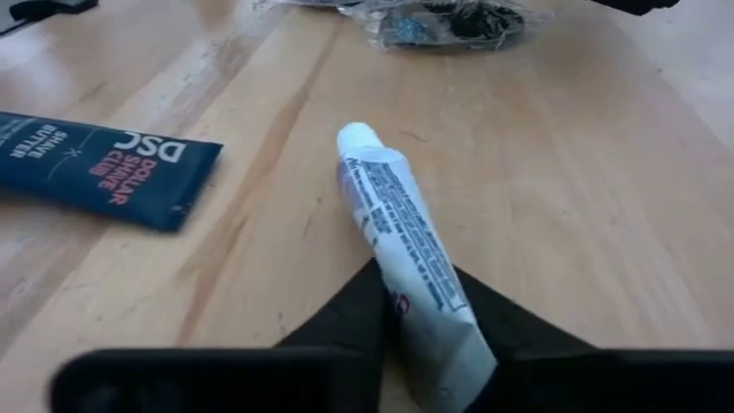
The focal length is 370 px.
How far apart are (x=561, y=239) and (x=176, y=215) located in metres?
0.13

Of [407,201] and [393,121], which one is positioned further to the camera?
[393,121]

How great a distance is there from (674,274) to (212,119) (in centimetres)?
18.2

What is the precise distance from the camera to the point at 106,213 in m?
0.13

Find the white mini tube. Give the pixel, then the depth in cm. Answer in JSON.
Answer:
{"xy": [400, 234], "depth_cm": 8.1}

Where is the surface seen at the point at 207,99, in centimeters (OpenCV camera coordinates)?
(-7.8, -5.3, 18.1)

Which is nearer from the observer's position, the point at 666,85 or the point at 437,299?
the point at 437,299

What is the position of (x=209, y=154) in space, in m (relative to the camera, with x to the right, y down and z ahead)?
(-0.061, -0.021, 0.143)

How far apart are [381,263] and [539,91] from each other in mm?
149

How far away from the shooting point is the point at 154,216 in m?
0.12

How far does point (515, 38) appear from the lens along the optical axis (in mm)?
231

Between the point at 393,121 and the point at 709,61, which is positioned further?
the point at 709,61

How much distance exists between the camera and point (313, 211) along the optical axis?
12.8cm

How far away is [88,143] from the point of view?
0.14 meters

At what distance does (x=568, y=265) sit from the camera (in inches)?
4.47

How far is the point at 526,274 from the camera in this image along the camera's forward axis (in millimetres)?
111

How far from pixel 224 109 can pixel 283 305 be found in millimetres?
110

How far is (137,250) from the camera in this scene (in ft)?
0.38
